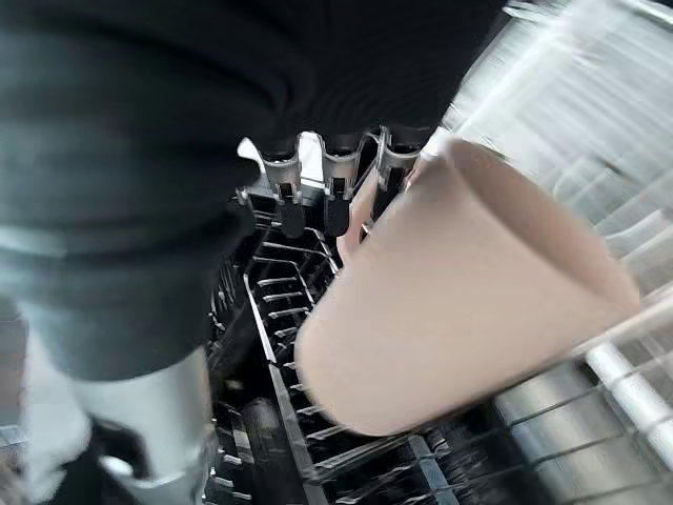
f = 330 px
<question>From the viewpoint of this shot, is the spot at pixel (x=487, y=372) under 54 mm away? (Y/N)</question>
<answer>N.</answer>
<question>What is the depth separation between the spot at pixel (x=184, y=406) and the spot at pixel (x=432, y=354), the farther of the two (mm)?</question>
<answer>29</answer>
<question>Could you estimate how far the spot at pixel (x=403, y=68) is from the camera (mm)?</question>
<answer>65</answer>
<question>is the spot at pixel (x=453, y=52) further away than 31 mm from cam
(Y/N)</question>
<answer>Y.</answer>
<question>How far back from the lens is the spot at pixel (x=522, y=247) (mm)?</question>
<answer>73</answer>
<question>The spot at pixel (x=498, y=250): less than 100 mm from camera? (Y/N)</question>
<answer>Y.</answer>
<question>Can you estimate how far the spot at pixel (x=453, y=52) is from the spot at pixel (x=432, y=354) (mm)?</question>
<answer>82</answer>
